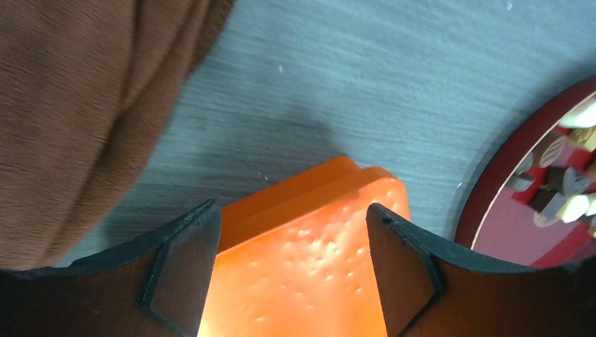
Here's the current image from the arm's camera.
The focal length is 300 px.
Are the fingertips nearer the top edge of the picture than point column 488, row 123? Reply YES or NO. NO
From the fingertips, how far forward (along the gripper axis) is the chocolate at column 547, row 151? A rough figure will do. ~105 mm
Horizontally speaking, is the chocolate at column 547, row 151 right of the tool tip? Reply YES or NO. YES
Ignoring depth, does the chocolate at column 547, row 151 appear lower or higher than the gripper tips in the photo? higher
